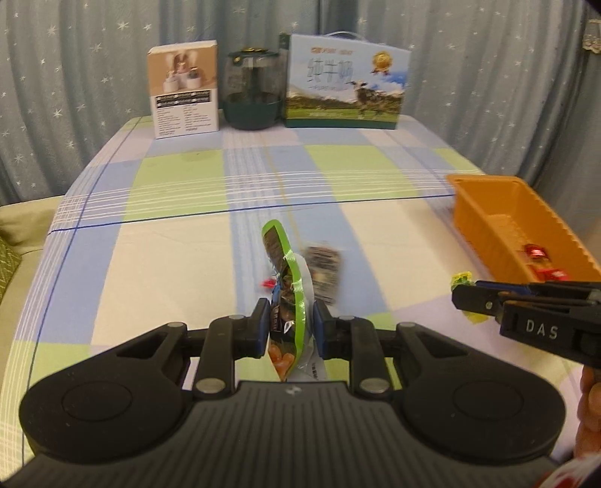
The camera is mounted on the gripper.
Operator: distance camera the spot at pixel 100,187
(in m)
Robot: The camera is 0.371 meters from the spot at pixel 100,187.
Operator: How much distance separates the camera from the green-edged snack pouch at 287,285? (in m)
Robot: Its depth is about 0.144 meters.
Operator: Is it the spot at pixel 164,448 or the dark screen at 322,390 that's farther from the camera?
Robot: I don't see any dark screen in this image.
